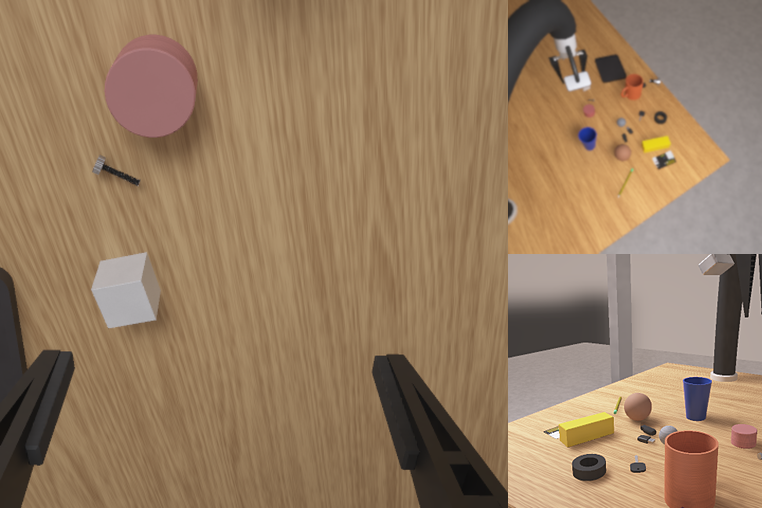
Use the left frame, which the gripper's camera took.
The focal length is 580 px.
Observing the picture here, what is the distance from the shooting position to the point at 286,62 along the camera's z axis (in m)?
0.33

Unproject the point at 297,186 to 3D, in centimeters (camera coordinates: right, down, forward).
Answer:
(2.8, -4.4, 37.5)

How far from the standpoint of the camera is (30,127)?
0.34 metres

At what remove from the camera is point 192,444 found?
51.1cm

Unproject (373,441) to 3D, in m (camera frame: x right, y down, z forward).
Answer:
(0.106, 0.167, 0.518)

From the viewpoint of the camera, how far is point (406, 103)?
348 millimetres

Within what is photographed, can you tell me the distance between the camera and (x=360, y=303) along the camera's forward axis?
1.412ft

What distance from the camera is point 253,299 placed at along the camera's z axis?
425 millimetres

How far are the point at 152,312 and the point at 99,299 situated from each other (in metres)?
0.04

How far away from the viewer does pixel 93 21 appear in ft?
1.03

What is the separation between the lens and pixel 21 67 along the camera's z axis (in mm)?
325

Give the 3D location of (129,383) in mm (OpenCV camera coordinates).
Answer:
(-102, 106, 467)

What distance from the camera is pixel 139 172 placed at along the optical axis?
365 mm

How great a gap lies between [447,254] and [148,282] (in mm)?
208
